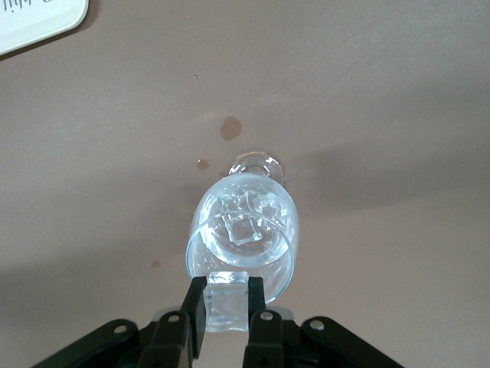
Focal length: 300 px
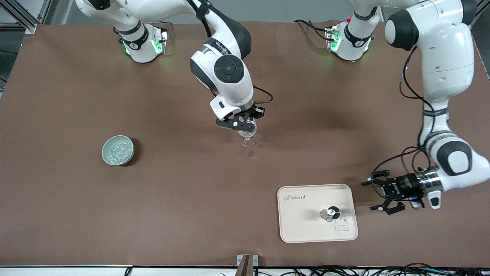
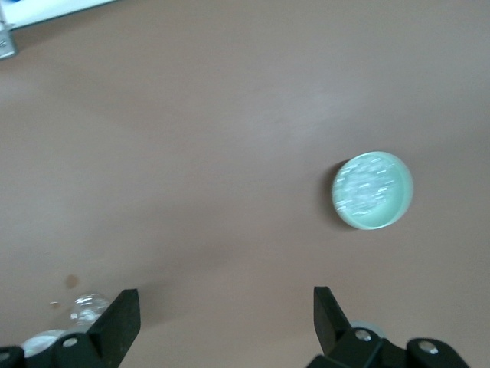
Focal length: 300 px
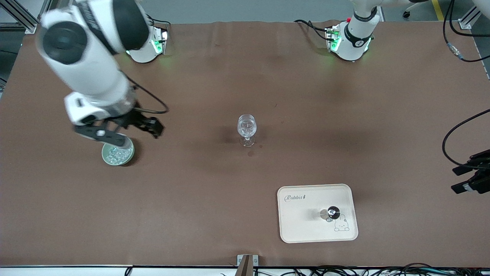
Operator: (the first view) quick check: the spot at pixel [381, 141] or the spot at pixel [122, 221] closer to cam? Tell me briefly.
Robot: It's the spot at pixel [381, 141].
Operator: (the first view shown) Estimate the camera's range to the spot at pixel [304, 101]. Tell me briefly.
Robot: Depth: 0.334m.
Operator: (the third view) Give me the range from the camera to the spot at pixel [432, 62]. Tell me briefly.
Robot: It's 0.555m away.
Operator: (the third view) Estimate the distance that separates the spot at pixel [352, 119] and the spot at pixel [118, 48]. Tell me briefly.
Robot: Somewhere around 0.441m.
